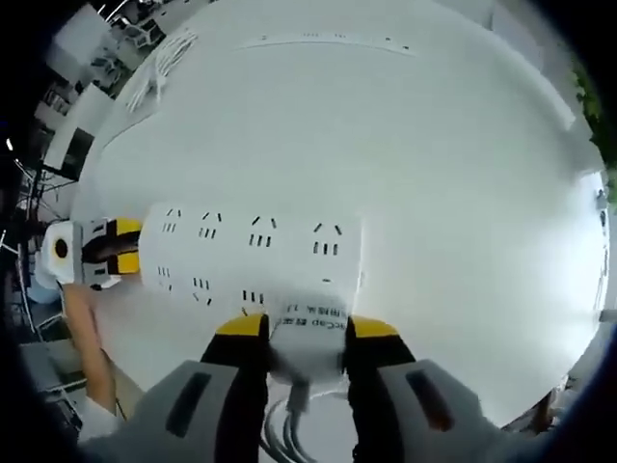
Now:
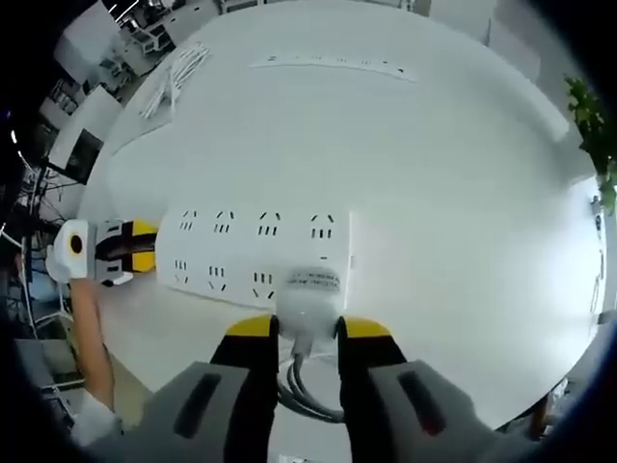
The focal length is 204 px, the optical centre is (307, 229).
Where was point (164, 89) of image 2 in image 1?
[150, 78]
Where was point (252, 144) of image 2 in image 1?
[240, 128]
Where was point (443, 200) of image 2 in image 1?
[460, 189]
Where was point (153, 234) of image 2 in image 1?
[137, 233]
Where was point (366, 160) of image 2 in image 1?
[372, 143]
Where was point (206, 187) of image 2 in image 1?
[191, 180]
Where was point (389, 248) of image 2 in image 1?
[401, 246]
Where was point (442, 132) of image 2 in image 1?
[454, 114]
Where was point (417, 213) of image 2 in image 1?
[432, 205]
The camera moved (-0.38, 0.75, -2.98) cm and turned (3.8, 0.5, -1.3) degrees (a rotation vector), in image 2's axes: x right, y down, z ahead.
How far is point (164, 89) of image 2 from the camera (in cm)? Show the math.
Match in image 1: (150, 78)
Lens distortion: too large to triangulate
Estimated depth ≈ 24.7 cm
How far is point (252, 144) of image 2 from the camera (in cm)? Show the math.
Match in image 1: (240, 128)
Lens distortion: too large to triangulate
Estimated depth ≈ 22.6 cm
